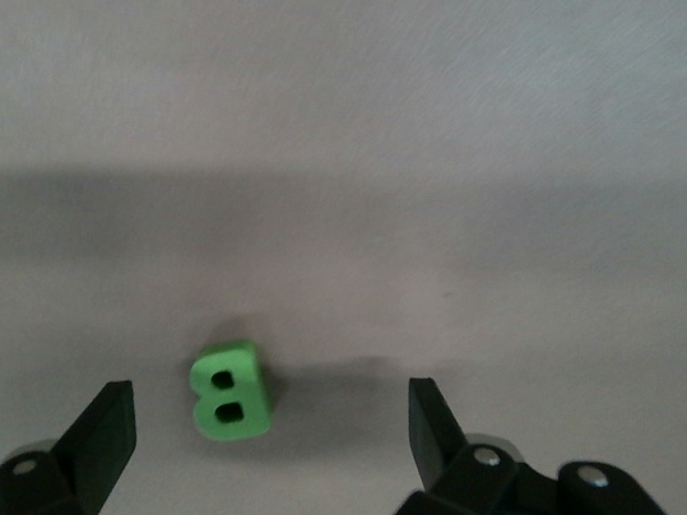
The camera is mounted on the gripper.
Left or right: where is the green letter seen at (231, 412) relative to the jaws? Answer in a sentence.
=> With respect to the fingers, the green letter seen at (231, 412) is located on the left.
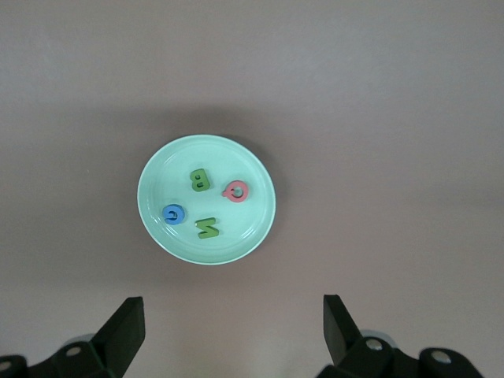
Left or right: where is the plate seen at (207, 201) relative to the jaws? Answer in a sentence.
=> With respect to the fingers, the plate seen at (207, 201) is located on the left.
